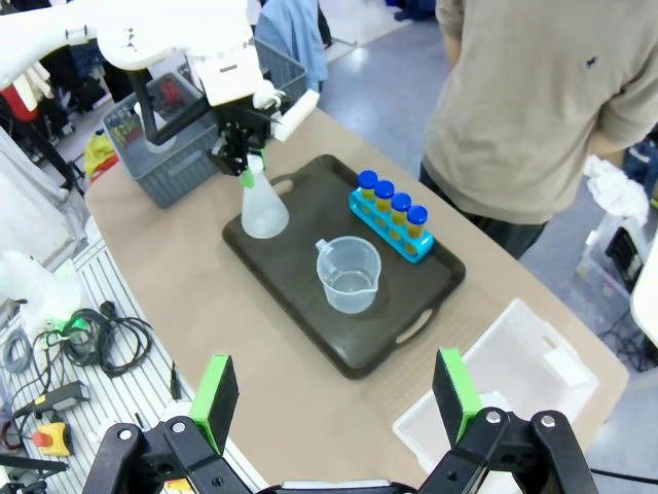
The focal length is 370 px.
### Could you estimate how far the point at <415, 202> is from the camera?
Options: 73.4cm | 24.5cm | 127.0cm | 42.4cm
73.4cm

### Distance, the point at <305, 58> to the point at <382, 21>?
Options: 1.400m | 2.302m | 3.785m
1.400m

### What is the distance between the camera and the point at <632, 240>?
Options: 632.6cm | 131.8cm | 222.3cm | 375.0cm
131.8cm

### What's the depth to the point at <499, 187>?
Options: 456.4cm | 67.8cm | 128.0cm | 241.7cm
67.8cm

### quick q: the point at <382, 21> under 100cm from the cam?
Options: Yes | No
No

